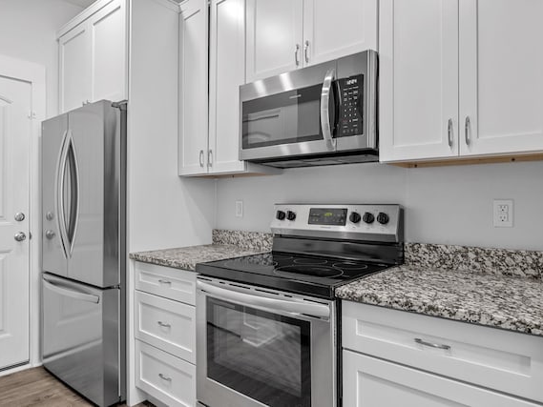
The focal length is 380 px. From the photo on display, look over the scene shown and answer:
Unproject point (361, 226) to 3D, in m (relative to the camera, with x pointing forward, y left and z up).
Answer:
(1.91, -0.45, -0.12)

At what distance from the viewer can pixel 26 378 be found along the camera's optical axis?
251 centimetres

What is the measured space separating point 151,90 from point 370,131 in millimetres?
1411

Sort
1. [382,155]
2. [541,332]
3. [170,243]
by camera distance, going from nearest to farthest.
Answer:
[541,332], [382,155], [170,243]

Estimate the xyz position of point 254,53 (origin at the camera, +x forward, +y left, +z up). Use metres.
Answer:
(2.06, 0.09, 0.82)

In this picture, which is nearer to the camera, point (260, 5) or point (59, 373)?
point (260, 5)

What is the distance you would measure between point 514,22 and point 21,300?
10.6 ft

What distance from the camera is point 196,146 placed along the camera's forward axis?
235 cm

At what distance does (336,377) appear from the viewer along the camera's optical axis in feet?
4.41

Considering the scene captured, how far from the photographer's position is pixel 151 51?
7.54 feet

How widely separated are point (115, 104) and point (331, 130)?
1.30m

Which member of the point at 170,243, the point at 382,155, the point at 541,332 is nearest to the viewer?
the point at 541,332

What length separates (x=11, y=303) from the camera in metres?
2.62

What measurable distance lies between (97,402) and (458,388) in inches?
76.4

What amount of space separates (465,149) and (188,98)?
1.66 metres

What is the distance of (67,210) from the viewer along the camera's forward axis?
2358mm

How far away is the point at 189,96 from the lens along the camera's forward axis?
239cm

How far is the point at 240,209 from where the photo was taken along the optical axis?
257 centimetres

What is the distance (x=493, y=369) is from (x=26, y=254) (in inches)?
113

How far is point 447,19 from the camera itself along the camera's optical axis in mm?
1431

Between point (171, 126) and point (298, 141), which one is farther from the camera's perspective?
point (171, 126)

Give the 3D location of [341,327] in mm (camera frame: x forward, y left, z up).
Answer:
(1350, -249, -444)
